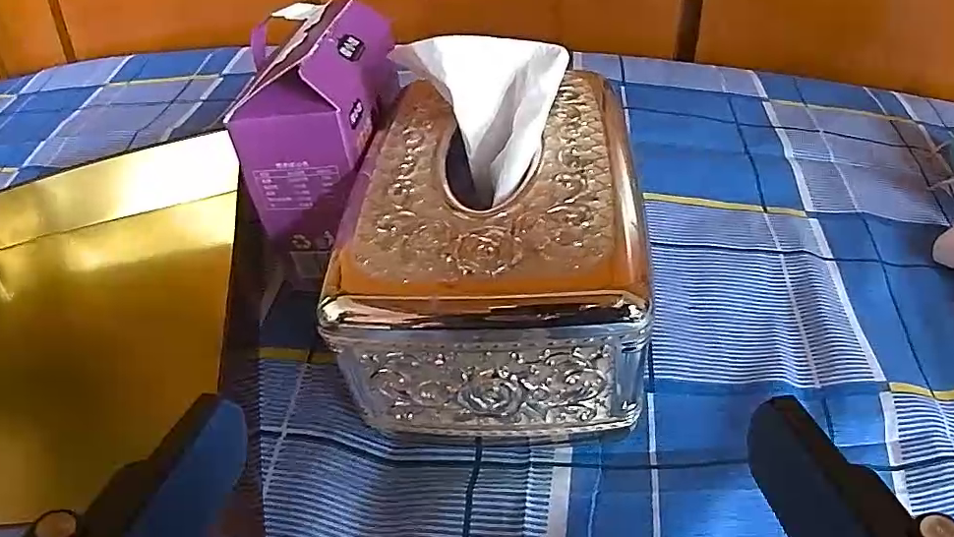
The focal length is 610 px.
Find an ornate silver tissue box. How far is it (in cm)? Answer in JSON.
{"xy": [508, 321], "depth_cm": 19.6}
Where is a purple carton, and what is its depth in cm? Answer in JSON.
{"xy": [301, 125], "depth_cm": 25.8}
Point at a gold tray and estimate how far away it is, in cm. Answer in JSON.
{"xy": [55, 329], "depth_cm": 31.3}
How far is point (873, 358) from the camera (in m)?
0.287
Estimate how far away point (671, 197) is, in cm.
39.8
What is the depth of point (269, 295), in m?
0.327
